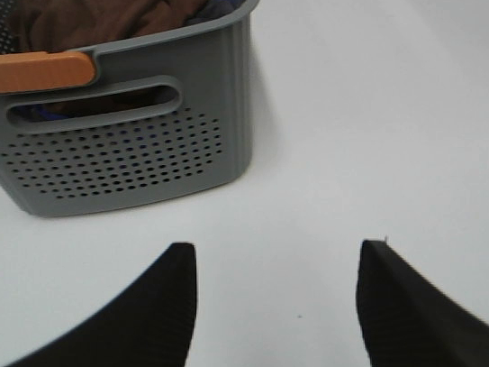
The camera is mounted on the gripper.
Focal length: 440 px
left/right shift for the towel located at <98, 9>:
15.9 cm to the left
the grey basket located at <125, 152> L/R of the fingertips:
Left
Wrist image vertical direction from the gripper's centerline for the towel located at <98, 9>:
Up
